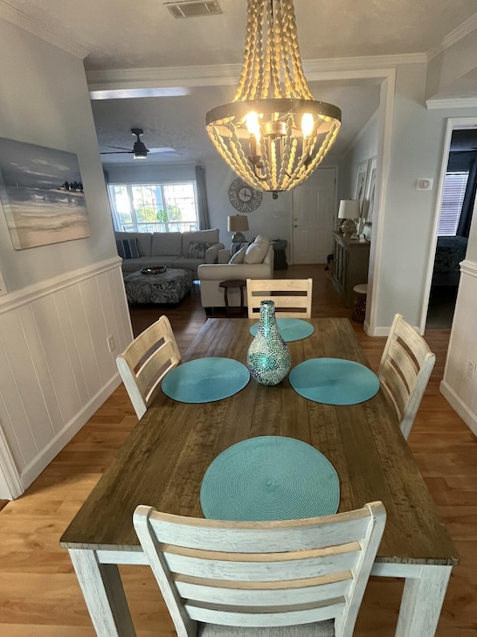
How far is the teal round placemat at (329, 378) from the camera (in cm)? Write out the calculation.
Endpoints: (289, 380), (379, 381)
Real span ≈ 35.8 cm
Span in pixels = √((379 - 289)² + (381 - 380)²) = 90 px
Focal length ≈ 330 px
Depth = focal length · real span / span in pixels = 330 · 35.8 / 90 = 131.3 cm
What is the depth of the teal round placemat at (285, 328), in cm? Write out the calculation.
Endpoints: (249, 328), (314, 331)
Real span ≈ 35.2 cm
Span in pixels = √((314 - 249)² + (331 - 328)²) = 65 px
Depth = focal length · real span / span in pixels = 330 · 35.2 / 65 = 178.7 cm
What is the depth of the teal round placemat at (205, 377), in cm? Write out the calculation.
Endpoints: (161, 389), (248, 372)
Real span ≈ 36.4 cm
Span in pixels = √((248 - 161)² + (389 - 372)²) = 89 px
Depth = focal length · real span / span in pixels = 330 · 36.4 / 89 = 135.0 cm
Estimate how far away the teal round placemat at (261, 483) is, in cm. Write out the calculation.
Endpoints: (201, 481), (339, 481)
Real span ≈ 35.8 cm
Span in pixels = 339 - 201 = 138 px
Depth = focal length · real span / span in pixels = 330 · 35.8 / 138 = 85.6 cm
